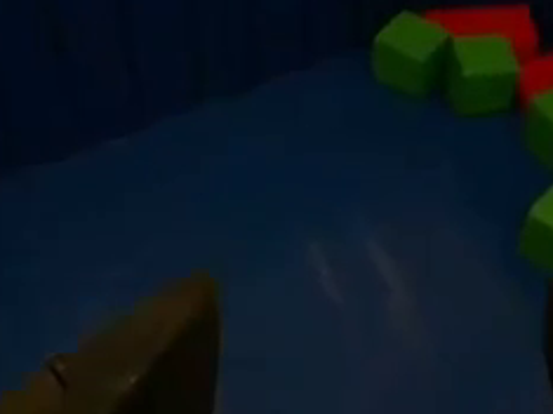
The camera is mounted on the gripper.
Width across the greenish rectangular block near column 483, row 64, please. Give it in cm.
Answer:
It's about 3.3cm across.
Width across the green block near column 410, row 43, please. Give it in cm.
Answer:
It's about 3.7cm across.
For this image, determine the depth of the green block near column 410, row 43. Give it in cm.
Answer:
About 39.9cm.
the depth at the red block near column 547, row 71, in cm?
Answer:
It's 40.3cm away.
Please report the distance between the lens and the greenish rectangular block near column 483, row 64. Give it in cm.
Answer:
Approximately 39.0cm.
